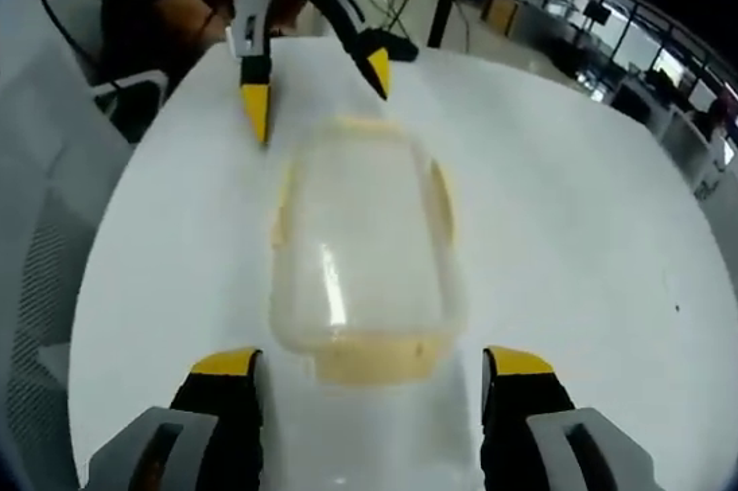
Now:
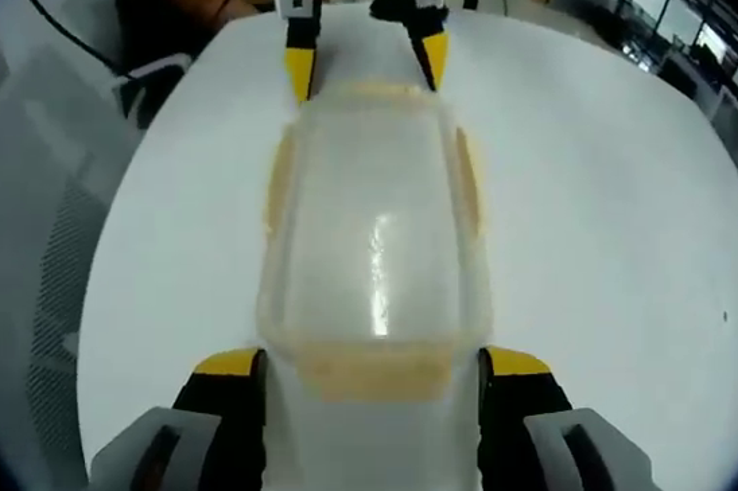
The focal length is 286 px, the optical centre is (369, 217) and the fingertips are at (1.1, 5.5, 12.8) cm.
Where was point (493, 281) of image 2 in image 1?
[466, 283]
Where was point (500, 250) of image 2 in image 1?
[470, 259]
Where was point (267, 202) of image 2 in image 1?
[278, 220]
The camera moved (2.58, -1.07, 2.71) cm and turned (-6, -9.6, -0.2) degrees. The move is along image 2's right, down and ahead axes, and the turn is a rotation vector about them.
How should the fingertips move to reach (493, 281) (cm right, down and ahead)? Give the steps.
Same point in image 1: (466, 283)
Lens distortion: too large to triangulate
Depth ≈ 13.8 cm
Right of the camera ≈ 6.6 cm
Down from the camera ≈ 3.4 cm
From the fingertips = (right, down, depth) - fingertips = (6.6, 3.4, 13.8) - (1.1, 5.5, 12.8) = (5.5, -2.1, 1.0) cm
Between the fingers? no
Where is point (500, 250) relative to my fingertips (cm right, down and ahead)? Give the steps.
Same point in image 1: (470, 259)
Lens distortion: too large to triangulate
Depth ≈ 14.7 cm
Right of the camera ≈ 7.3 cm
Down from the camera ≈ 1.9 cm
From the fingertips = (right, down, depth) - fingertips = (7.3, 1.9, 14.7) - (1.1, 5.5, 12.8) = (6.2, -3.6, 1.9) cm
Between the fingers? no
